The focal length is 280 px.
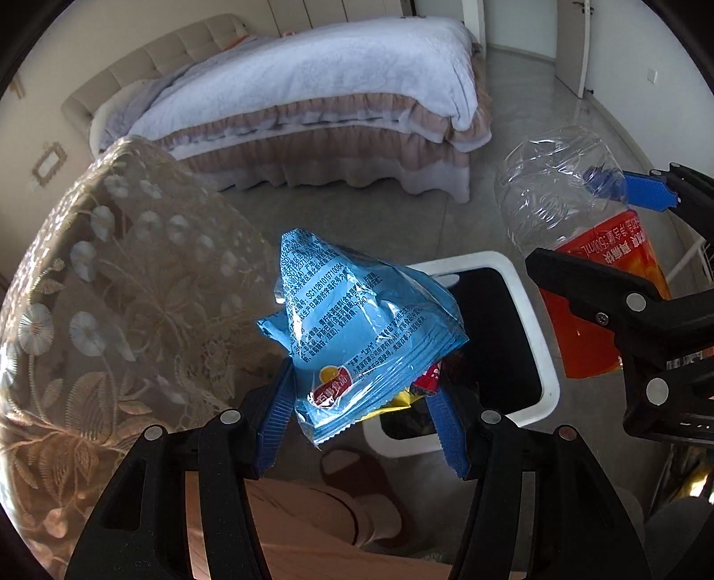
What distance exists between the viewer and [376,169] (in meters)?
0.739

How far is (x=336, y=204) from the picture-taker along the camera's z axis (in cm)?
82.9

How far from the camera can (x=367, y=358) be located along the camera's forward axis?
3.70 inches

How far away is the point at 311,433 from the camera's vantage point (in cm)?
10.1

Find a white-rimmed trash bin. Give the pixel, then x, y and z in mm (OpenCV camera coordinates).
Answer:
[500,327], at (155, 32, 274)

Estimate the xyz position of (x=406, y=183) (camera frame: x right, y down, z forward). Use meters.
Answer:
(0.137, -0.332, 0.738)

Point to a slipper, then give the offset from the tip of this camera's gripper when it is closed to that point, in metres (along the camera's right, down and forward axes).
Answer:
(357, 482), offset (-0.003, 0.318, 0.313)

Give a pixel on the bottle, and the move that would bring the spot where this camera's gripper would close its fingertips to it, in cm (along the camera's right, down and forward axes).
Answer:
(576, 250), offset (8.6, -5.4, -4.8)

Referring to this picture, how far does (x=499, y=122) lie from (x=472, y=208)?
0.707 meters

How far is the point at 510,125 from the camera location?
0.955 m

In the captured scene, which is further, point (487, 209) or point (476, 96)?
point (487, 209)

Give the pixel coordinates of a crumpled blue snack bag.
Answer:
(357,334)

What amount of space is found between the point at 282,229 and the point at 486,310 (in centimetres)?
69.8

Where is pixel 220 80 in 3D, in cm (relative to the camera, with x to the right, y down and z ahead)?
(-43.3, -68.5, 57.5)

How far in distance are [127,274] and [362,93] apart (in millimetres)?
615

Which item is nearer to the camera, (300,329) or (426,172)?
(300,329)

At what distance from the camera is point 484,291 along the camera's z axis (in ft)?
1.011

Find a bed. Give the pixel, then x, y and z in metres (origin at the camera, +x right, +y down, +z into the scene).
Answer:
(313, 98), at (-0.115, -0.505, 0.553)

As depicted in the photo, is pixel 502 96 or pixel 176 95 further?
pixel 502 96

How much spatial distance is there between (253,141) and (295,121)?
8.12 inches

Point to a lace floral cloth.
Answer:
[111, 290]

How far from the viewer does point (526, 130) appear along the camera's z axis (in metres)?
0.927

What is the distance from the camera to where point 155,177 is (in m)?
0.177
